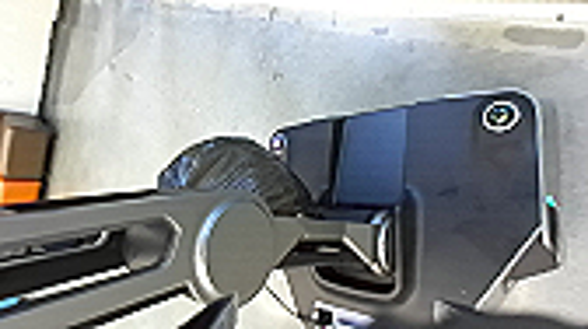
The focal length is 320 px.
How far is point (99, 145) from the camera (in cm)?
243.3
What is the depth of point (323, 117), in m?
1.09
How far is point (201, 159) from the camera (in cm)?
57.5
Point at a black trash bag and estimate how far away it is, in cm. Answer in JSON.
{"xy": [229, 162], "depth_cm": 57.1}
